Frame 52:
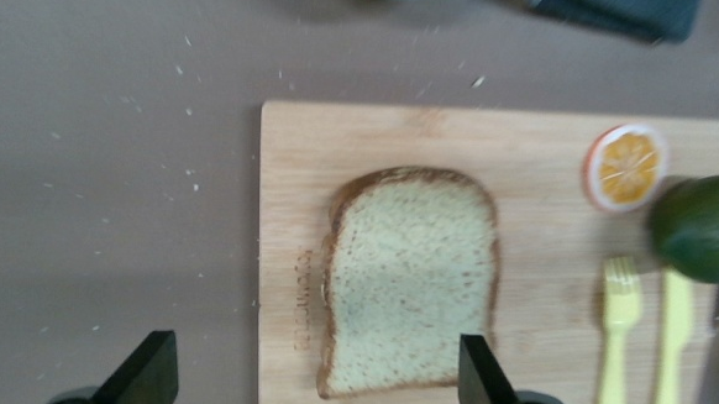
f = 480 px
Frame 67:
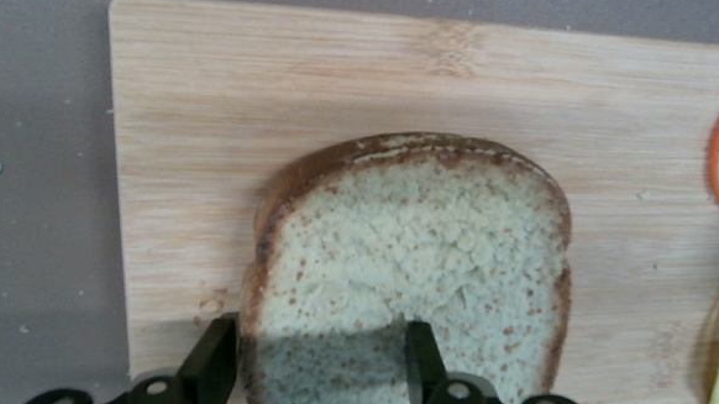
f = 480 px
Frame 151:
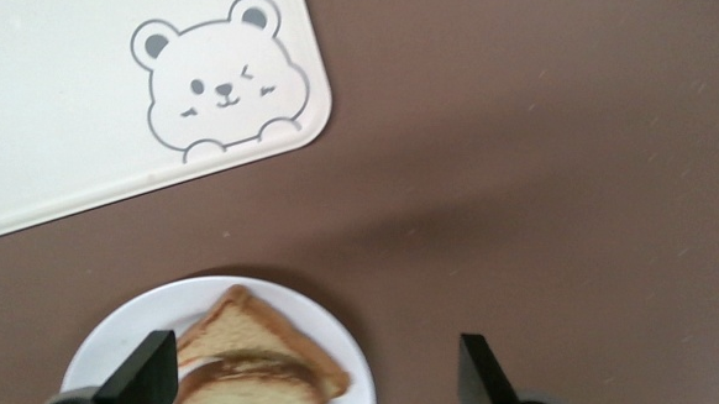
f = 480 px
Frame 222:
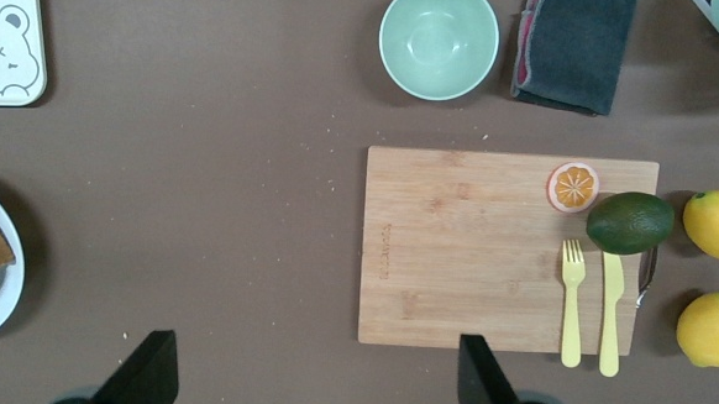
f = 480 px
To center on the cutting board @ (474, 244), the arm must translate right.
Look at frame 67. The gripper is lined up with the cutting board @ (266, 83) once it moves 15 mm to the left and 88 mm up.
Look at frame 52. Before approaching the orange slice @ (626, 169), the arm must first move 187 mm to the right and 45 mm up.
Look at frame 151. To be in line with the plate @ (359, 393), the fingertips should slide 16 mm to the right.
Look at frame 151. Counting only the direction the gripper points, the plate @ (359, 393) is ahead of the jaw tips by 182 mm.
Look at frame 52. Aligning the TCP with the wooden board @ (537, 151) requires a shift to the right.
